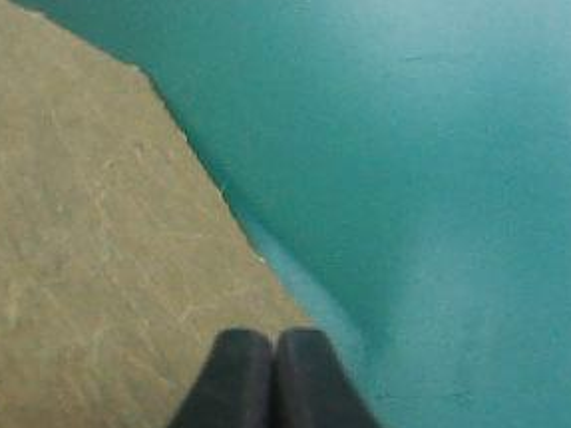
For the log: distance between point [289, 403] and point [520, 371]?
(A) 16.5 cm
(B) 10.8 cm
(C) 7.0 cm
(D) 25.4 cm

A

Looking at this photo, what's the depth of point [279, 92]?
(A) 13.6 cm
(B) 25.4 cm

B

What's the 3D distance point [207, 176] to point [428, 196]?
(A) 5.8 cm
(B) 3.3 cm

A

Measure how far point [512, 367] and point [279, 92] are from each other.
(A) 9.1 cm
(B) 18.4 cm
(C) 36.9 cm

A

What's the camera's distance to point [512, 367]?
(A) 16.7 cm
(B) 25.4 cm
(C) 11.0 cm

B

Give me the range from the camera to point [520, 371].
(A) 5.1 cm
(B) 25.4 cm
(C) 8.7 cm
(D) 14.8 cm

B

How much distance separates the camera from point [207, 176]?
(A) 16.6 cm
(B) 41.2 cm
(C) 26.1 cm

C

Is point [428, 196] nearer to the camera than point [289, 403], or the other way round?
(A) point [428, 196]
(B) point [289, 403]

B

